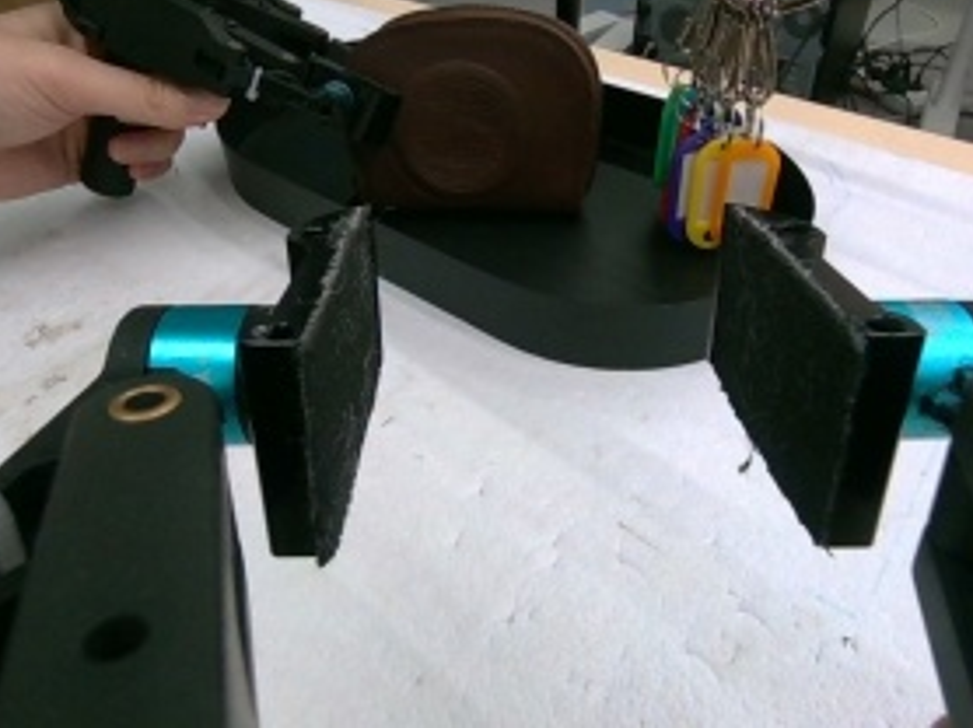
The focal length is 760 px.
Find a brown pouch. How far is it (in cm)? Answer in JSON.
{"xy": [488, 68], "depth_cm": 30.1}
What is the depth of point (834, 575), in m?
0.206
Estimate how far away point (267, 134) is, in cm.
41.3
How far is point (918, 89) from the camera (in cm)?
181.4
